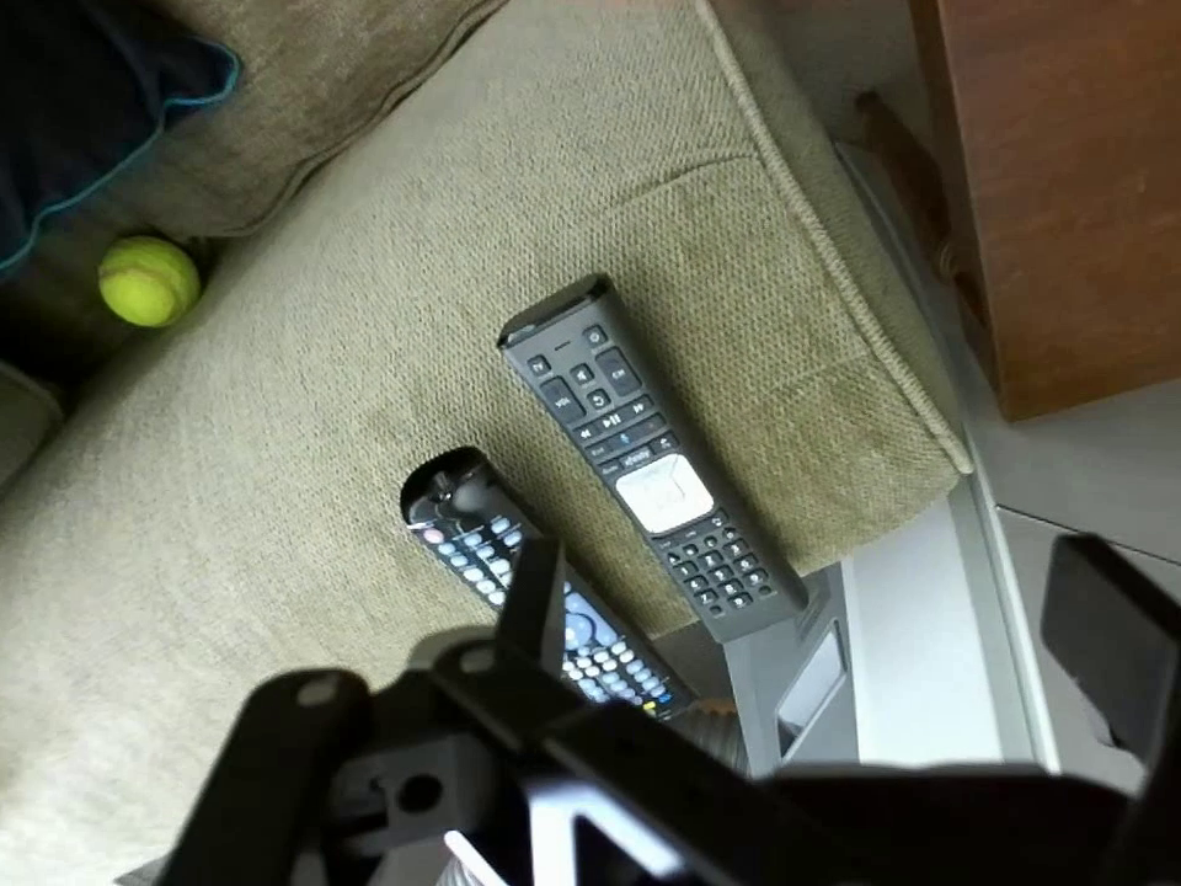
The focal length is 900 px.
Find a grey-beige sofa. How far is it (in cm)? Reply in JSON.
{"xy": [218, 530], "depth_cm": 47.5}
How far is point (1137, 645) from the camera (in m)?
0.132
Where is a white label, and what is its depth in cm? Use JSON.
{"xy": [667, 495], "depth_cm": 38.9}
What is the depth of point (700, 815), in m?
0.082
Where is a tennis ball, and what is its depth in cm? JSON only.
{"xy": [149, 282], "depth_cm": 62.5}
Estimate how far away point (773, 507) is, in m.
0.419
